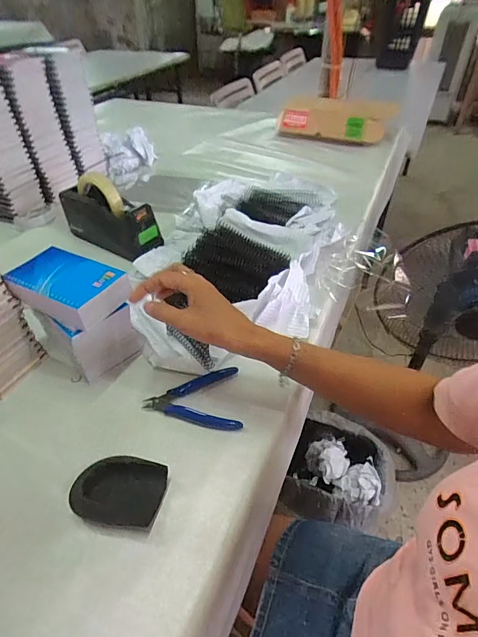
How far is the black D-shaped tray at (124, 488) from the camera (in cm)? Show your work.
Endpoints: (69, 493), (165, 493)
Real size ≈ 9.8 cm
Apparent size = 165 - 69 = 96 px
Focal length ≈ 380 px
Distance from the camera = focal length * real size / apparent size = 380 * 9.8 / 96 = 38.8 cm
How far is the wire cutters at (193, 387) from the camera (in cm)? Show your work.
Endpoints: (143, 407), (237, 368)
Real size ≈ 13.1 cm
Apparent size = sqrt((237 - 143)^2 + (407 - 368)^2) = 102 px
Distance from the camera = focal length * real size / apparent size = 380 * 13.1 / 102 = 48.8 cm
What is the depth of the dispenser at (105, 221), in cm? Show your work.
Endpoints: (65, 190), (153, 248)
Real size ≈ 20.2 cm
Apparent size = sqrt((153 - 65)^2 + (248 - 190)^2) = 105 px
Distance from the camera = focal length * real size / apparent size = 380 * 20.2 / 105 = 73.1 cm
